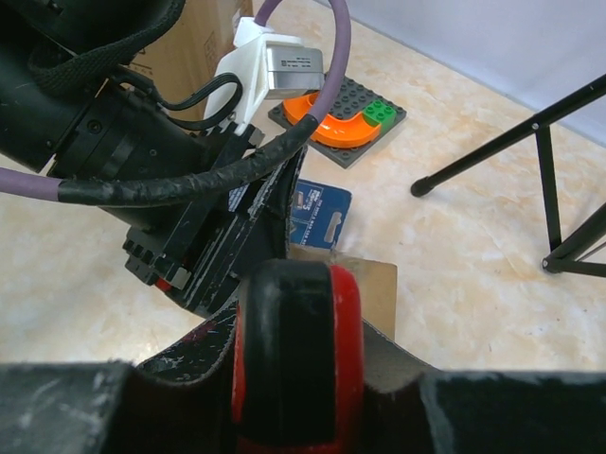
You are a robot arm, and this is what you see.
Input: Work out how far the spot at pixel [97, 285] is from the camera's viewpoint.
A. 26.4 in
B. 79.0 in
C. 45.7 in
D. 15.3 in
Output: D
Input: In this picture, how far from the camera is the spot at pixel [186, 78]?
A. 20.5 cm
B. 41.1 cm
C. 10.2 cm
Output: B
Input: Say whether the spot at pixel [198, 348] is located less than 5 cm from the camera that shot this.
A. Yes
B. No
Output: B
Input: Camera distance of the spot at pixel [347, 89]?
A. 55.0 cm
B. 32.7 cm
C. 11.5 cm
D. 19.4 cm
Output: A
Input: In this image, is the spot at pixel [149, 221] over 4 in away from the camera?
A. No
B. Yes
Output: B
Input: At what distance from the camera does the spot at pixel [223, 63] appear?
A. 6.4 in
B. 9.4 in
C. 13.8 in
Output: B
